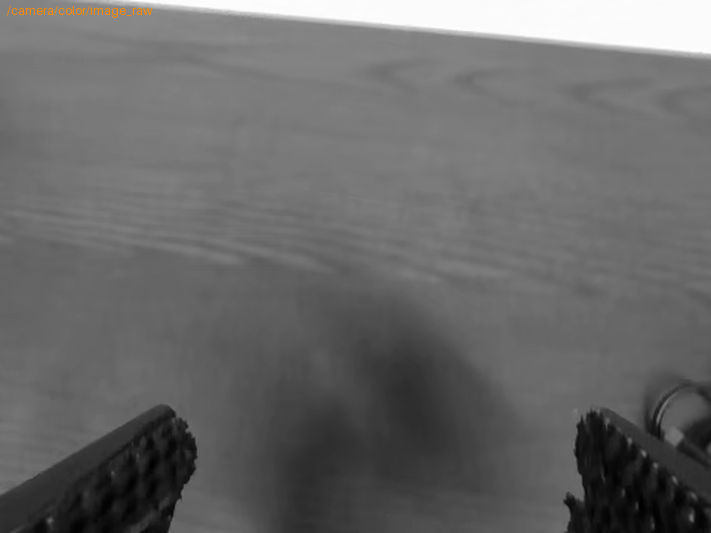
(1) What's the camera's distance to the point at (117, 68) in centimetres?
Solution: 46.9 cm
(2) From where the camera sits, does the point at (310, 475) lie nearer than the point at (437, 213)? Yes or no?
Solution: yes
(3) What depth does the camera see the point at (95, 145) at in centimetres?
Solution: 40.0 cm
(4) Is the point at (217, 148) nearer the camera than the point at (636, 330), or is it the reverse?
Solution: the point at (636, 330)
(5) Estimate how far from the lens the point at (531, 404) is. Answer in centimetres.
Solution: 26.6 cm
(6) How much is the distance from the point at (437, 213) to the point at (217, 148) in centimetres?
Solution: 18.8 cm
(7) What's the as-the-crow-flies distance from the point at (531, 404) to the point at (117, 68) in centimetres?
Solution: 46.7 cm
